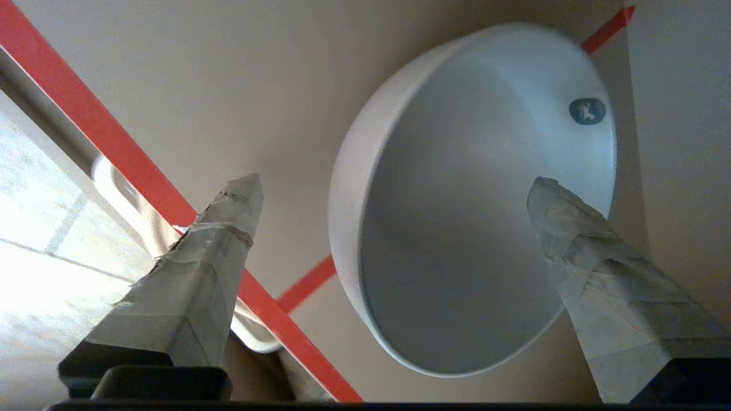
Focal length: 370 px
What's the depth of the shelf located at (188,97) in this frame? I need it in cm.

12.4

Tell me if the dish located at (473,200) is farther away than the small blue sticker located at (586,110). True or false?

true

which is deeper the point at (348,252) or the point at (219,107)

point at (219,107)

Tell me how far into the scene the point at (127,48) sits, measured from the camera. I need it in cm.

11.3

